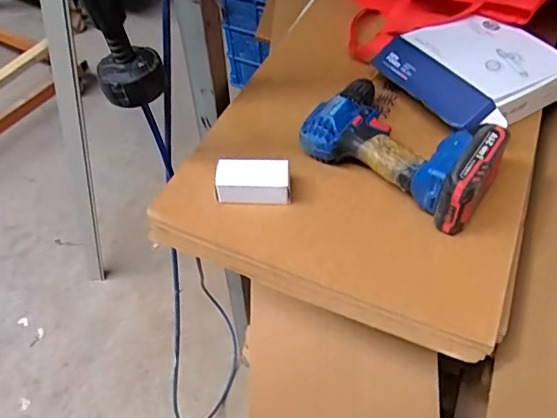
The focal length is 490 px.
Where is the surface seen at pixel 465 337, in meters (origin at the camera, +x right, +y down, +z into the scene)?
(0.183, 0.126, 0.481)

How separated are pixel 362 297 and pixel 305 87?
351 mm

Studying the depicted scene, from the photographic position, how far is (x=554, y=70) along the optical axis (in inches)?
25.35

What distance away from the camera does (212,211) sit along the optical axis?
22.93 inches

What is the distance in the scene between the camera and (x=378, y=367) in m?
0.835

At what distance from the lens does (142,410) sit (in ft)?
4.445

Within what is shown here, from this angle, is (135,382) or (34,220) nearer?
(135,382)

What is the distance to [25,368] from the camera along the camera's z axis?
4.801ft

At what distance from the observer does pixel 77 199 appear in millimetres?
1761

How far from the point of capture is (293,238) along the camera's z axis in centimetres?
55.0

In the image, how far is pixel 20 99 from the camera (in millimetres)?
2039

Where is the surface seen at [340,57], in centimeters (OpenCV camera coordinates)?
(9.5, -23.0, 74.7)

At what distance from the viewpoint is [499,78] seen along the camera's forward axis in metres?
0.630

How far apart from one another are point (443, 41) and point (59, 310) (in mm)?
1404

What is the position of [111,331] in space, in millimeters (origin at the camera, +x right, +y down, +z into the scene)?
(-518, 380, 1524)

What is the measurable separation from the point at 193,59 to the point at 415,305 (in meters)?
0.415

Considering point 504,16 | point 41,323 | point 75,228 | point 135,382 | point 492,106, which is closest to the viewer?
point 492,106

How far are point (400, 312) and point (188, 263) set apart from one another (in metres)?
1.040

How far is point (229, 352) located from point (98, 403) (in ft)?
1.275

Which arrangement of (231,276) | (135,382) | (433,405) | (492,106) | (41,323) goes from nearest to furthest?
1. (492,106)
2. (433,405)
3. (231,276)
4. (135,382)
5. (41,323)

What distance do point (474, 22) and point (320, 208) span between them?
0.386m

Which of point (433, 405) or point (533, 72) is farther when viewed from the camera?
point (433, 405)
